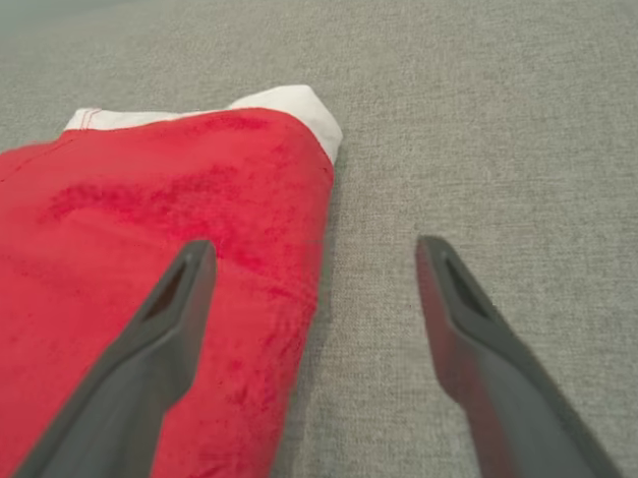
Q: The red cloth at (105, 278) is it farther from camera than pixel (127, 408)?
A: Yep.
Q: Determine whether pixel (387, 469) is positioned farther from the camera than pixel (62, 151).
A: Nope.
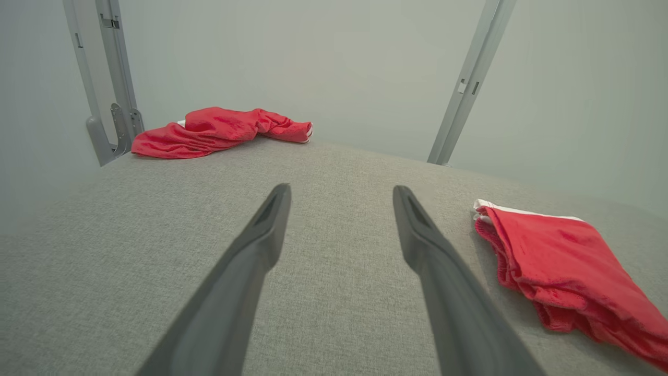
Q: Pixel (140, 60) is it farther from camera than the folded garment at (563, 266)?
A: Yep.
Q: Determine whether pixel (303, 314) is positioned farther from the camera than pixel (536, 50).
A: Nope.
